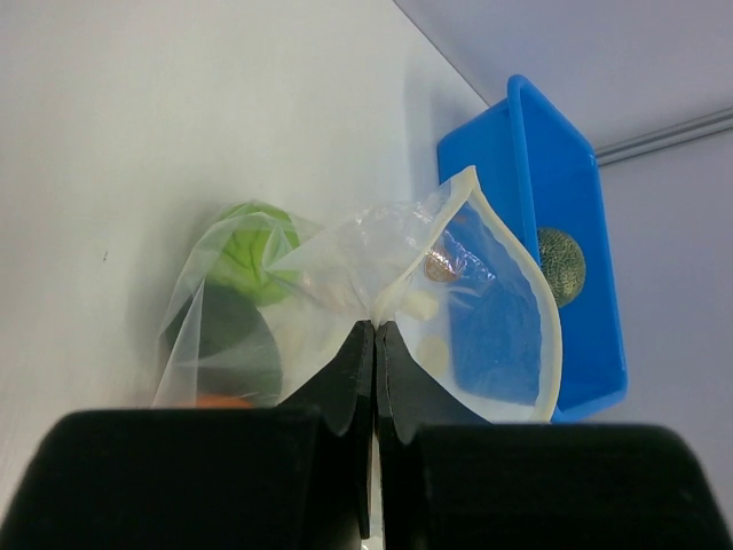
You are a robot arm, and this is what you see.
<question>Measure how far the surface at x=657, y=32 and the surface at x=425, y=374 are from each other. (Unit: centimetres) Roughly is fine.</question>
<answer>74</answer>
<question>The surface at x=94, y=488 from the surface at x=577, y=81, distance in centimetres? Roughly is fine.</question>
<answer>83</answer>
<question>Compare the surface at x=83, y=55 with the surface at x=94, y=488: which one is closer to the camera?</question>
<answer>surface at x=94, y=488</answer>
<question>Is the separation between the surface at x=657, y=32 and the camera under 30 cm? Return a boolean.</question>
<answer>false</answer>
<question>If you stretched a string from the surface at x=83, y=55 straight to the surface at x=586, y=235, how long would it be in centimetres? Roughly is fine.</question>
<answer>66</answer>
<question>Has the surface at x=586, y=235 got more than 91 cm of space between it and the camera? Return a boolean.</question>
<answer>false</answer>
<question>Does the surface at x=501, y=45 lie beyond 40 cm of the camera? Return a boolean.</question>
<answer>true</answer>
<question>So how far away from us is the surface at x=577, y=81 in this picture in centimetres? Roughly is fine.</question>
<answer>71</answer>
